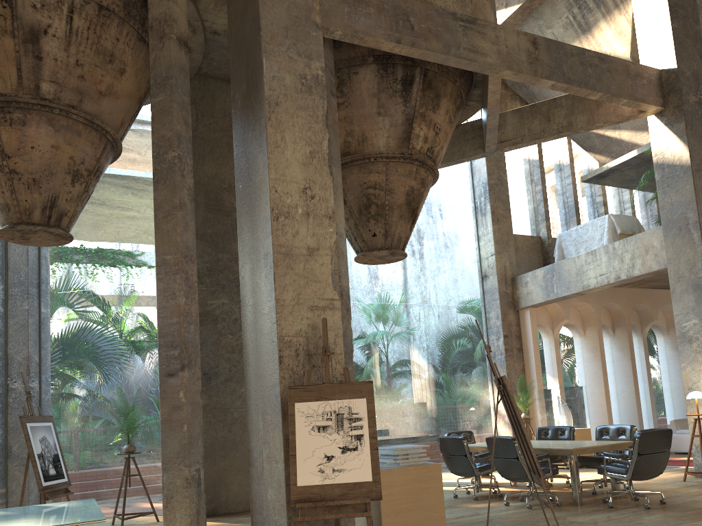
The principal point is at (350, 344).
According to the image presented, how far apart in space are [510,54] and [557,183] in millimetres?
45676

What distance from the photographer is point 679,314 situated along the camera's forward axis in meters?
9.23

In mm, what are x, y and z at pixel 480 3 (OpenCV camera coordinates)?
(1794, -4709, 8320)

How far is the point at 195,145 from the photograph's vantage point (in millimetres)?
8783

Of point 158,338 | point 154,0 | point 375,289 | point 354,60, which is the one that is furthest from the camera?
point 375,289

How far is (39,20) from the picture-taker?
6360 millimetres

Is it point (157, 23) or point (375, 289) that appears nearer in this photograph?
point (157, 23)

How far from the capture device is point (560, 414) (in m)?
45.9

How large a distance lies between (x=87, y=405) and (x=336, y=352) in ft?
122

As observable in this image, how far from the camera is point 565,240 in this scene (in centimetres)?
1266

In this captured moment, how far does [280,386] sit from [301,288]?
90 cm

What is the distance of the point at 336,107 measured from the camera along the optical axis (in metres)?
7.68

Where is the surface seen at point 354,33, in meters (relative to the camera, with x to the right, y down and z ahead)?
(0.04, -3.64, 7.05)

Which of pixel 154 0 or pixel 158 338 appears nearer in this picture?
pixel 158 338

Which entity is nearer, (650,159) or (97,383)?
(650,159)

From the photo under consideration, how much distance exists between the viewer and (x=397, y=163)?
28.3 feet

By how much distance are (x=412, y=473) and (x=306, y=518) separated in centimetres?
182

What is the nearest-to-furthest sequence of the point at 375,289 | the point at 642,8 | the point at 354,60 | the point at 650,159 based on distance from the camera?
the point at 354,60
the point at 642,8
the point at 650,159
the point at 375,289

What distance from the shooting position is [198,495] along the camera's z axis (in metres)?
6.21

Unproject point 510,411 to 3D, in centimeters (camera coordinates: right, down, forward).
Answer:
(151, 63, 569)

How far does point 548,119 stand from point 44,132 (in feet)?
25.2

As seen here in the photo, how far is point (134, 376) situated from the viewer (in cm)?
4044

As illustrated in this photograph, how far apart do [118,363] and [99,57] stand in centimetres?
3411
